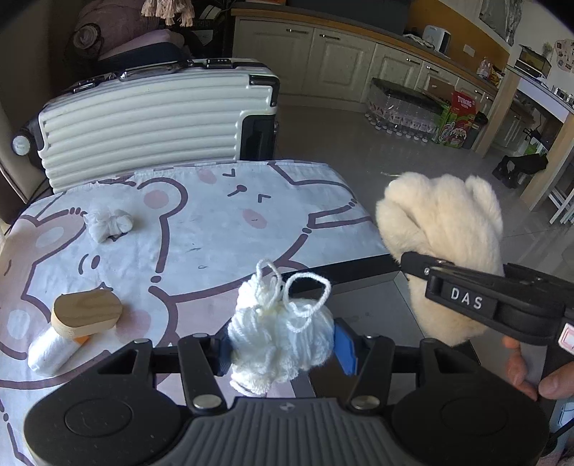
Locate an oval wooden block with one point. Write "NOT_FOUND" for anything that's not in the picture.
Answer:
(86, 314)
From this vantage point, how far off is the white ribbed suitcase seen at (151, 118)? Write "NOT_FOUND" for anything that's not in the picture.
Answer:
37.2 centimeters
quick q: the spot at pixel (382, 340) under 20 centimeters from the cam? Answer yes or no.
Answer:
Yes
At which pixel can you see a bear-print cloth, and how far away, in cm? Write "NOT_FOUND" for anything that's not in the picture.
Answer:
(201, 229), 38.0 centimeters
